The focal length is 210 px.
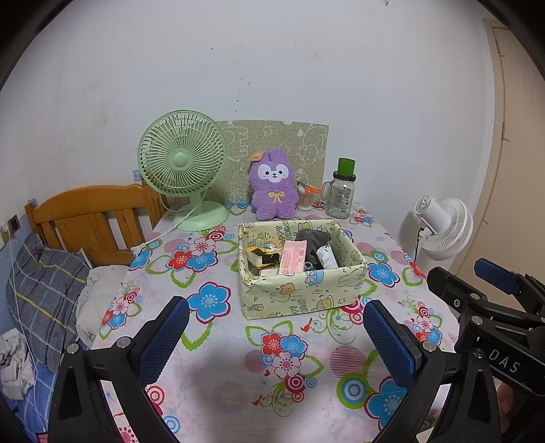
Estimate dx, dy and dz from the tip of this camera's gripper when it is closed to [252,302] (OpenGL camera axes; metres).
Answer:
(-0.032, -0.058, -0.164)

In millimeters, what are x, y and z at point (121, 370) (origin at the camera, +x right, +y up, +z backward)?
(-54, -47, -48)

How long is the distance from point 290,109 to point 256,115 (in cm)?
11.1

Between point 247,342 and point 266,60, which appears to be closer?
point 247,342

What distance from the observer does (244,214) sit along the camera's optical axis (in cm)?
65.2

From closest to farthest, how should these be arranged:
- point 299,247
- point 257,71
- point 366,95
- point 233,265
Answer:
point 299,247
point 233,265
point 257,71
point 366,95

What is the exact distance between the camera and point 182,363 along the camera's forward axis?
0.247m

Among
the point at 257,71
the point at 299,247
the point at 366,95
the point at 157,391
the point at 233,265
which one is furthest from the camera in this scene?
the point at 366,95

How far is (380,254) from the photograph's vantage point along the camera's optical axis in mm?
492

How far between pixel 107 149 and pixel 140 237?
1.244 ft

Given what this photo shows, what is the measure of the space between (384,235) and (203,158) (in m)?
0.539

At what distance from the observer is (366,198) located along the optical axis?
30.54 inches

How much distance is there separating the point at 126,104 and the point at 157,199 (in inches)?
14.63

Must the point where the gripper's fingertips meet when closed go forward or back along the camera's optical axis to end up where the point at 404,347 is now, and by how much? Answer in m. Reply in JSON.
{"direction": "back", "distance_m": 0.064}

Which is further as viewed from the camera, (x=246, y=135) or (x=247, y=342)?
(x=246, y=135)

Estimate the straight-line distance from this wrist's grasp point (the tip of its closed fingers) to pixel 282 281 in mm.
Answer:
147

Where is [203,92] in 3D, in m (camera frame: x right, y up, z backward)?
(-0.222, 0.453, -0.508)

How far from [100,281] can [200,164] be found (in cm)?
47.9

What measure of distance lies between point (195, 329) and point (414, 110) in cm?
99.3

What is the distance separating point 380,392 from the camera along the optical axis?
0.689 feet

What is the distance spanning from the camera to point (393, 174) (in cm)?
73.0

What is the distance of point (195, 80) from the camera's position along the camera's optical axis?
0.478 m

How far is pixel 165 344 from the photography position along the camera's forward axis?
7.9 centimetres

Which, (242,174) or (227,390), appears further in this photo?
(242,174)

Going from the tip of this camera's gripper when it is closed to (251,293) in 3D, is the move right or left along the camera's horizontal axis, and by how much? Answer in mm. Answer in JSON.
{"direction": "left", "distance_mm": 32}

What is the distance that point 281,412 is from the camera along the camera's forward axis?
199 mm

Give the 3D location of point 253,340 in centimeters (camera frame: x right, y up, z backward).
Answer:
(-3.2, -15.8, -29.4)
